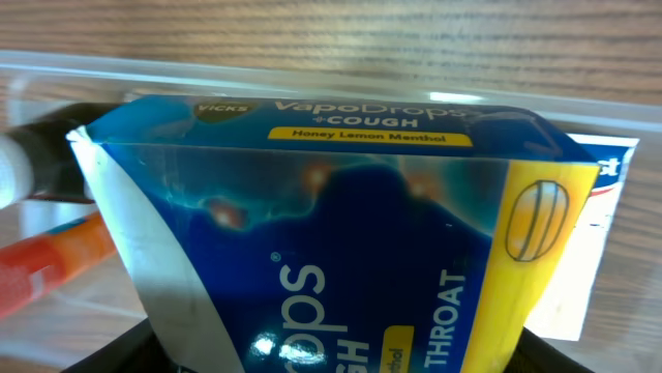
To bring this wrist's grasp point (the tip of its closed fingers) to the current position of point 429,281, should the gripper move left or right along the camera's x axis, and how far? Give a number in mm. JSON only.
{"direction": "right", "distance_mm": 17}

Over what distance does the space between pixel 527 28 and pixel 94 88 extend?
263 mm

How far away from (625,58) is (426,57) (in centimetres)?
10.1

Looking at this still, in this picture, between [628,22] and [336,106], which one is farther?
[628,22]

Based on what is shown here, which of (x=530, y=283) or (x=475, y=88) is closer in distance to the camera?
(x=530, y=283)

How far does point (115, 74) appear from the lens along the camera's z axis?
214 mm

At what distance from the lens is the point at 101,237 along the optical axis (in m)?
0.180

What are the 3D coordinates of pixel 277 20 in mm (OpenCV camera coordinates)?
(-29, -95, 193)

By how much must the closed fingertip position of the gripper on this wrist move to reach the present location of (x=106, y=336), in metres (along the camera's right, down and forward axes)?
(-0.179, 0.087, 0.174)

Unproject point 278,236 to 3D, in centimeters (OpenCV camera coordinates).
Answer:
(-0.8, 0.8, 5.4)

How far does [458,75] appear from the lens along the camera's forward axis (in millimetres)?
187

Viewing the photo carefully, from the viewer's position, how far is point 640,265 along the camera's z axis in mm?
198

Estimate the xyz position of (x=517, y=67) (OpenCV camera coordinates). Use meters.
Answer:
(0.103, -0.064, 0.182)

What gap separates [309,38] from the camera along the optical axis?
7.61 inches

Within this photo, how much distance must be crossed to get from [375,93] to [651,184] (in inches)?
6.39

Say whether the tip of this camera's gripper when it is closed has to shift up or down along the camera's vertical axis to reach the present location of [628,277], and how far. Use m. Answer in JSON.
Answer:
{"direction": "down", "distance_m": 0.021}

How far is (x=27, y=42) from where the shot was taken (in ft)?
0.713

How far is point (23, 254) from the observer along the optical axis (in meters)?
0.148

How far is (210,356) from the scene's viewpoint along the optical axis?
0.221 feet

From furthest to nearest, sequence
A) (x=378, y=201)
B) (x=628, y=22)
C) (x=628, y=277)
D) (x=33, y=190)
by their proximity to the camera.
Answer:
1. (x=628, y=277)
2. (x=628, y=22)
3. (x=33, y=190)
4. (x=378, y=201)

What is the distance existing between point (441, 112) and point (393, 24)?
14.4 cm

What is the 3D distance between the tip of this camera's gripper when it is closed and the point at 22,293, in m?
0.143

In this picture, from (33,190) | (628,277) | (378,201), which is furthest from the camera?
(628,277)

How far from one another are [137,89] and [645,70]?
0.292 metres

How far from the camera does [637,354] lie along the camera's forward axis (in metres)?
0.211

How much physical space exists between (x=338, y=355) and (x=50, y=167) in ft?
0.527

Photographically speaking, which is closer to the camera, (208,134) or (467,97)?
(208,134)
